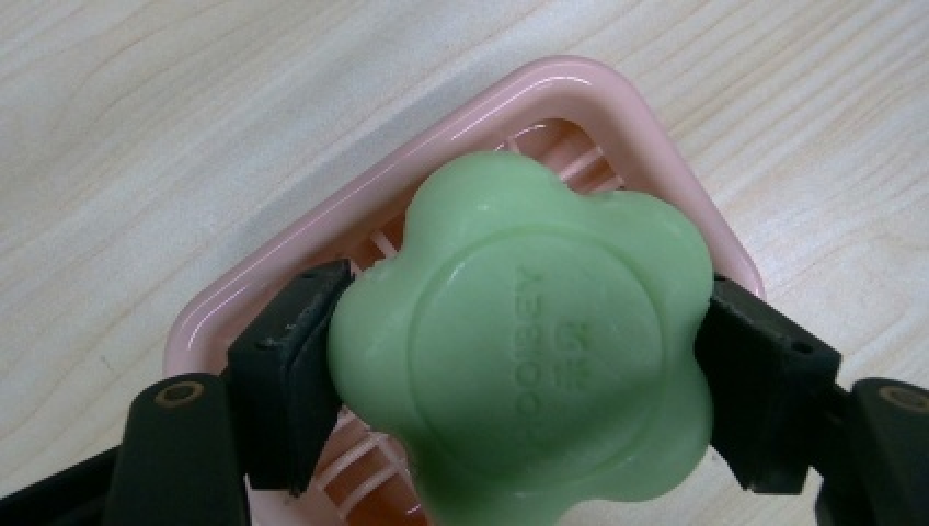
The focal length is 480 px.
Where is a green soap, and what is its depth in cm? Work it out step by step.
Pixel: (511, 334)
Edges: (329, 339), (693, 339)
Span in pixels = 693 - 329 = 364 px
True span ≈ 5.7 cm
Depth = focal length · true span / span in pixels = 480 · 5.7 / 364 = 7.5 cm
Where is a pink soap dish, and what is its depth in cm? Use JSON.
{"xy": [566, 115], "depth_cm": 11.3}
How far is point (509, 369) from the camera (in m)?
0.071
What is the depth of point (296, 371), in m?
0.067
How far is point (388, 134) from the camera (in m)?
0.133
